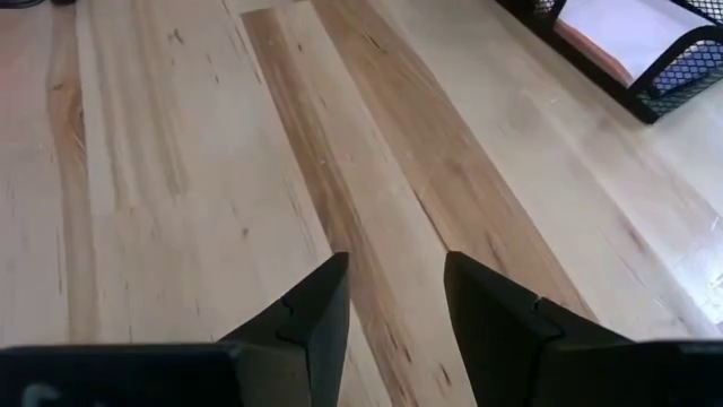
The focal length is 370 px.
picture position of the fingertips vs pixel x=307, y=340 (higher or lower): Higher.
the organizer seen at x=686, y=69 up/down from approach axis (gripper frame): 0.054 meters up.
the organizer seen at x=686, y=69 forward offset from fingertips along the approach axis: 0.125 meters.
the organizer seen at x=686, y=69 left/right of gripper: Right.
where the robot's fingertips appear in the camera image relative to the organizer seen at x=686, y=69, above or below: Below.
